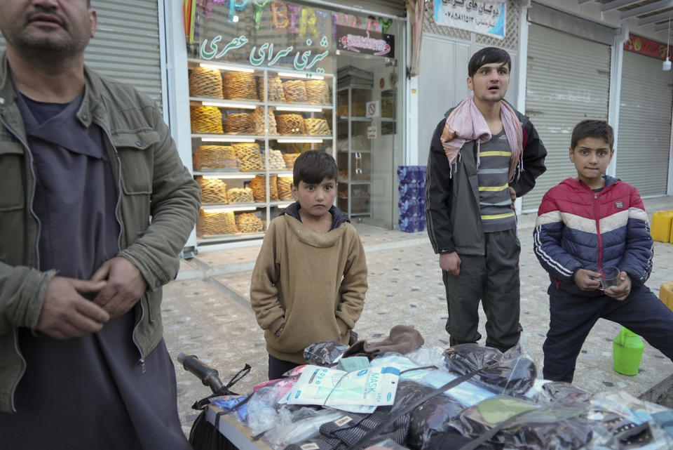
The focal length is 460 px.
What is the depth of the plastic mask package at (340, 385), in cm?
138.2
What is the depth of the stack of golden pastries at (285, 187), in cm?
696.1
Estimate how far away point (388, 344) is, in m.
1.760
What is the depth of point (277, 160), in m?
6.844
